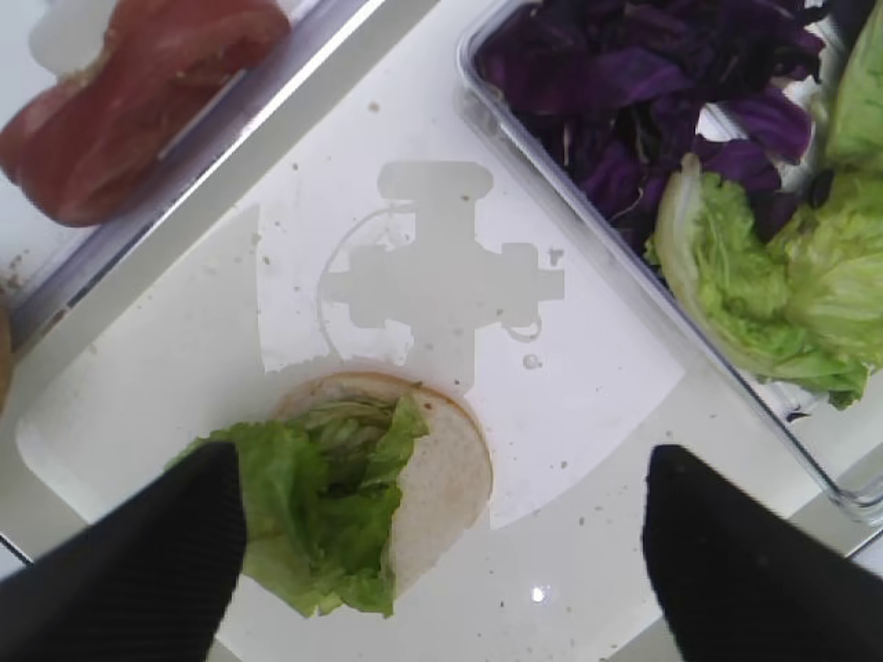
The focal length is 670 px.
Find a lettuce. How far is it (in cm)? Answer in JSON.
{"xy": [320, 472], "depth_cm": 22.5}
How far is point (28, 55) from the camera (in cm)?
23.2
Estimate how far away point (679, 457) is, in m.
0.111
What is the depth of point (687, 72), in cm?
21.4
